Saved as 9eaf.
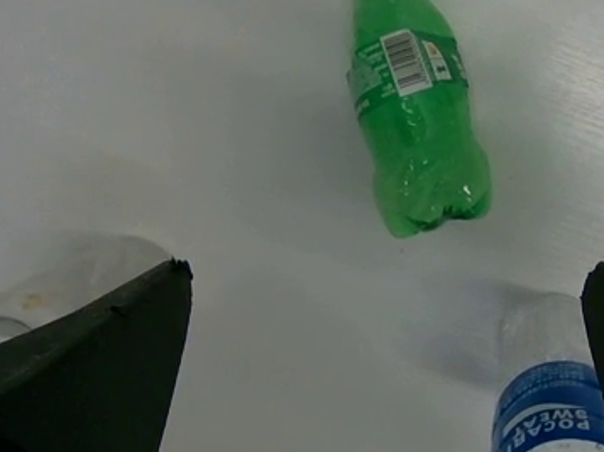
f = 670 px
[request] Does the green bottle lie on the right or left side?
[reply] right
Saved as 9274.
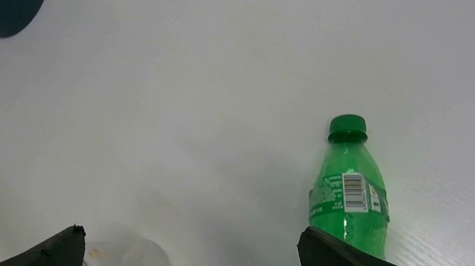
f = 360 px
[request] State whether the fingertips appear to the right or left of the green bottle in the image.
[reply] left
